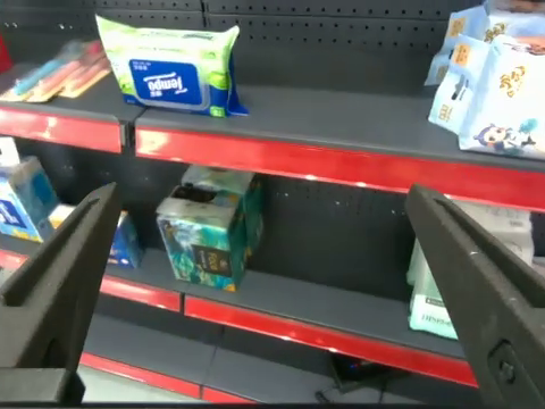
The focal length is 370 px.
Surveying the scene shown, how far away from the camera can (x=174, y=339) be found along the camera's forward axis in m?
0.98

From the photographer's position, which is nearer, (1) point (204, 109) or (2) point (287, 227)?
(1) point (204, 109)

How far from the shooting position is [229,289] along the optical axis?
2.375 feet

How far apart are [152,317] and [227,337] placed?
0.729 feet

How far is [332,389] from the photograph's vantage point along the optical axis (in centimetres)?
92.8

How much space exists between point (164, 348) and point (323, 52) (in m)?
0.81

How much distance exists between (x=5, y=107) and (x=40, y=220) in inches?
13.60

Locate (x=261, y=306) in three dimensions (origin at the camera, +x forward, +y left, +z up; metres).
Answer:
(0.709, 0.022, -0.195)

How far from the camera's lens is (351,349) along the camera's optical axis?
0.68 metres

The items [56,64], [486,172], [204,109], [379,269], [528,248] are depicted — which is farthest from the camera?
[379,269]

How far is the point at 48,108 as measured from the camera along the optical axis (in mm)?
494

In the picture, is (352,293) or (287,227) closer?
(352,293)

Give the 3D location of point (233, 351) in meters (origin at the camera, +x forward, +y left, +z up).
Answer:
(0.971, 0.106, -0.391)

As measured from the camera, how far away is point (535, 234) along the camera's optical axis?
0.78 meters

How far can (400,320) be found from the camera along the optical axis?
2.299ft

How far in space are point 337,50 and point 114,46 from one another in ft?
1.21

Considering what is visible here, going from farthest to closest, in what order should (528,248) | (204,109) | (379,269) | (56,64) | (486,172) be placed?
(379,269), (528,248), (56,64), (204,109), (486,172)

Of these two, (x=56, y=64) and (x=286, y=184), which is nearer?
(x=56, y=64)

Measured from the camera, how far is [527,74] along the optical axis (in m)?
0.37

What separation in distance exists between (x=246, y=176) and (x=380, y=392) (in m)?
0.66

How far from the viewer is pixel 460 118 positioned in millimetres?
434

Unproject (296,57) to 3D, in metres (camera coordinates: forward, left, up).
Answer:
(0.626, -0.039, 0.243)

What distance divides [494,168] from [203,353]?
0.81m
